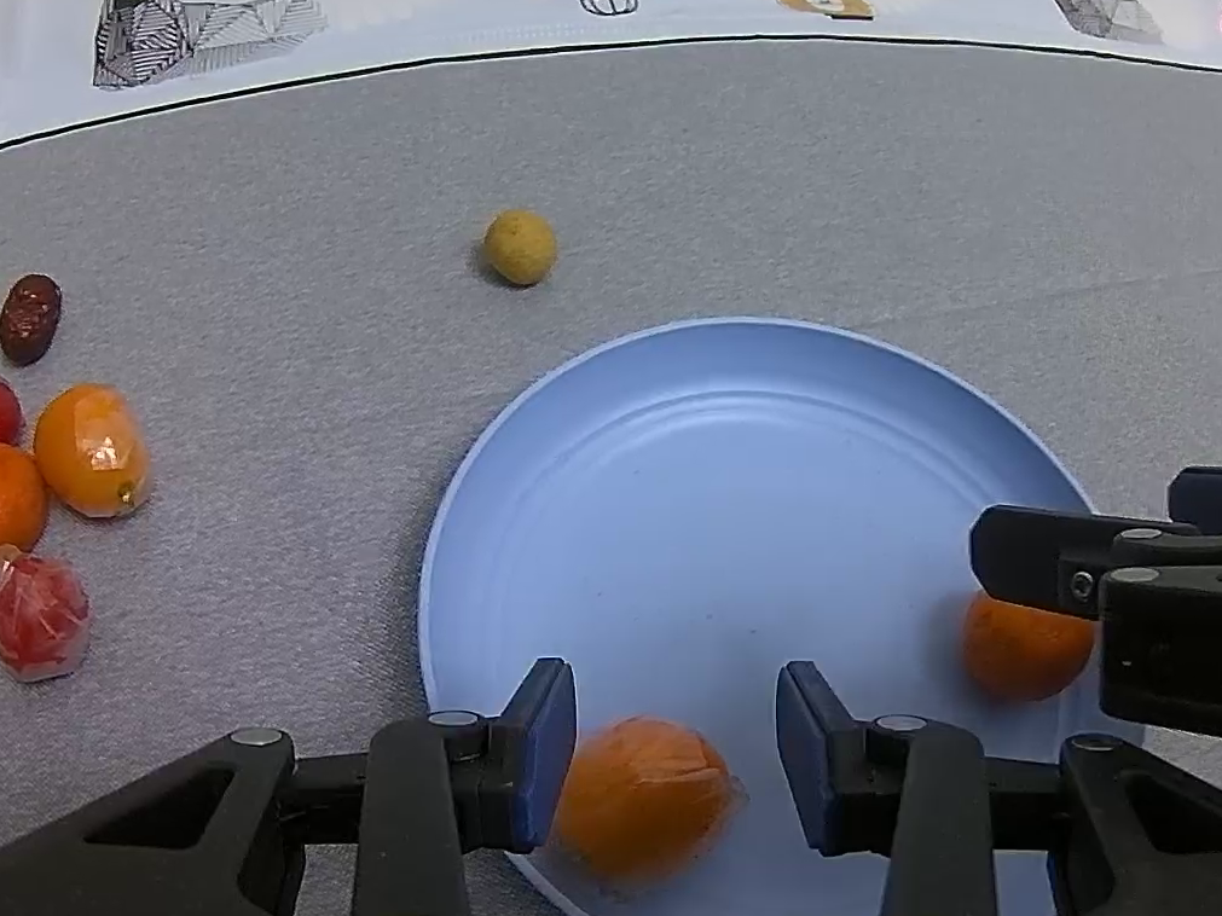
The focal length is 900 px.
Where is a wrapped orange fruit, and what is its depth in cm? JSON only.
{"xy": [642, 813], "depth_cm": 17.9}
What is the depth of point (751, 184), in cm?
37.3
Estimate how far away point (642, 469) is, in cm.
26.7
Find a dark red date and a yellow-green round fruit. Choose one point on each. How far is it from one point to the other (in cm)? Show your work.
Dark red date: pixel (32, 318), depth ≈ 24.8 cm
Yellow-green round fruit: pixel (517, 245), depth ≈ 30.8 cm
Gap in the image plane ≈ 16.9 cm
Depth gap = 30.8 - 24.8 = 6.0 cm
Straight-line distance = sqrt(gap in the image plane^2 + depth gap^2) = sqrt(16.9^2 + 6.0^2) = 17.9 cm
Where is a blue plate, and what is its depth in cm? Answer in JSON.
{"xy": [708, 503], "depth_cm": 26.5}
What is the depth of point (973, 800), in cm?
8.3
